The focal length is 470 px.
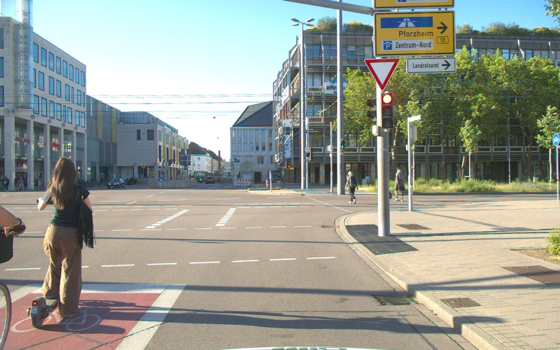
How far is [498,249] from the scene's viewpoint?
8.66 metres

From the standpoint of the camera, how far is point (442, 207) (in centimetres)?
2003

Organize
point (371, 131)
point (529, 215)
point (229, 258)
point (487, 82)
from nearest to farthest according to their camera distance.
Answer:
point (229, 258) < point (529, 215) < point (487, 82) < point (371, 131)

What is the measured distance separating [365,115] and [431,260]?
2076 inches

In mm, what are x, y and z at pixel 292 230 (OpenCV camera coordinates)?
(210, 1464, 12440)

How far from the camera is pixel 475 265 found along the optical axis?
745 centimetres

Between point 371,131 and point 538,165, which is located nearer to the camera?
point 371,131

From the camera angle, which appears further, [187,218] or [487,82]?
[487,82]

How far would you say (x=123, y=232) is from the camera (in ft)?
38.6

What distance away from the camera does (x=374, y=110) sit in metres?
57.7

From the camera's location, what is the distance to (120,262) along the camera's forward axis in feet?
25.8

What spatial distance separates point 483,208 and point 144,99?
24.1 meters

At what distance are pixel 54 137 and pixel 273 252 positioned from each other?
81111 millimetres

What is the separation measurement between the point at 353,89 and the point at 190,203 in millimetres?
37170

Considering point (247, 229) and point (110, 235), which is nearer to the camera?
point (110, 235)

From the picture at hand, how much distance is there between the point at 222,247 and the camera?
9.64 metres

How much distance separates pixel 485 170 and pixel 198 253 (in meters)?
72.5

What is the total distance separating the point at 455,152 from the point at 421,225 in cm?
6022

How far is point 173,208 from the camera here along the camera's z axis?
65.1 feet

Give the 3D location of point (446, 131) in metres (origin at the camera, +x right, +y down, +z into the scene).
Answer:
(22.49, -5.32, 65.33)

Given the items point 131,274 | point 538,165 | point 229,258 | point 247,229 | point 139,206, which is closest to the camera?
point 131,274

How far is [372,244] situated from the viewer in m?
10.2

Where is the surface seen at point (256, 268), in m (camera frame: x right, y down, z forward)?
(-0.46, 1.48, 7.58)
